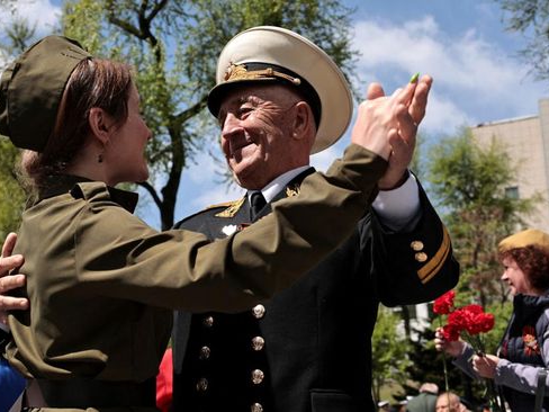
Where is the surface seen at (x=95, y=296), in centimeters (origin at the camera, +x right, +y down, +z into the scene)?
(-43, 22, 182)

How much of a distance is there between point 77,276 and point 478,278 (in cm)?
3286

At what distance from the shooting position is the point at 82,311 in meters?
1.83

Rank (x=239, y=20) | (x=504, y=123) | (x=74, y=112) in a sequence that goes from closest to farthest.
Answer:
(x=74, y=112)
(x=239, y=20)
(x=504, y=123)

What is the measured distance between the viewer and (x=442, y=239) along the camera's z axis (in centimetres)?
217

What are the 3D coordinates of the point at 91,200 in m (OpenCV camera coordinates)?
(-0.46, -0.01, 1.89)

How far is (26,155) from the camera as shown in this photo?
2.31 metres

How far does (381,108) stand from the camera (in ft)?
5.66

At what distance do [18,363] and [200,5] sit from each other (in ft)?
60.6

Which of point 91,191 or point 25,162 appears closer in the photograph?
point 91,191

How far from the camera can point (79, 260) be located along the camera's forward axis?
5.82 ft

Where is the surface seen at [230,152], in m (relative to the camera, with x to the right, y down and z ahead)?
(-0.17, -0.20, 2.85)

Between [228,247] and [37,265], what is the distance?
0.58 m

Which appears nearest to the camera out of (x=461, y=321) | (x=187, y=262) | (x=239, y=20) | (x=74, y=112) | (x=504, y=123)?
(x=187, y=262)

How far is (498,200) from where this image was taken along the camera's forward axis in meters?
39.1

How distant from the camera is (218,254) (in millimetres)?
1633

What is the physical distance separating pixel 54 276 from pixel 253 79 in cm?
126

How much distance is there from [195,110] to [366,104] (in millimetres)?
17807

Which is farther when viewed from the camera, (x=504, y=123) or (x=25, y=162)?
(x=504, y=123)

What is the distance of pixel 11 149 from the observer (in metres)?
21.8

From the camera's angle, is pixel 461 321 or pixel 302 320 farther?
pixel 461 321

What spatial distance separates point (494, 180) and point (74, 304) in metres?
40.3

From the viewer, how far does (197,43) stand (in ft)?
64.7
